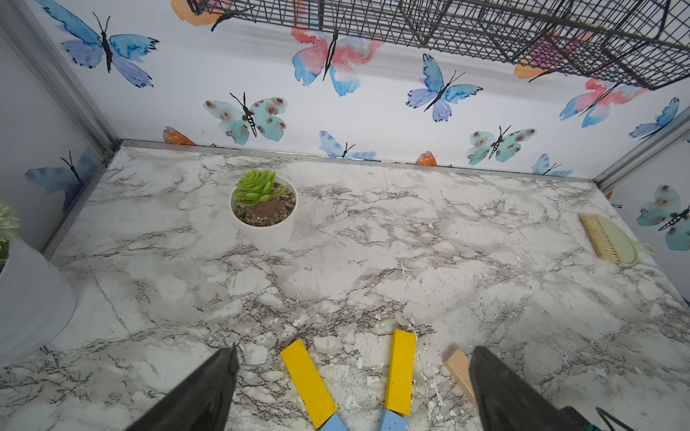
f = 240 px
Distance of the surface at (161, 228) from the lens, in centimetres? 37.8 cm.
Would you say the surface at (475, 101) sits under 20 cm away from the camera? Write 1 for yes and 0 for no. 0
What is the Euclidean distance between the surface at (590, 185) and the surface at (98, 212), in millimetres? 1046 mm.
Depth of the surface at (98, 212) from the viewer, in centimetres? 37.4 cm.
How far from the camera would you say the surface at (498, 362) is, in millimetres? 82 mm.
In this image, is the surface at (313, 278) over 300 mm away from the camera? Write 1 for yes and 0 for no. 1
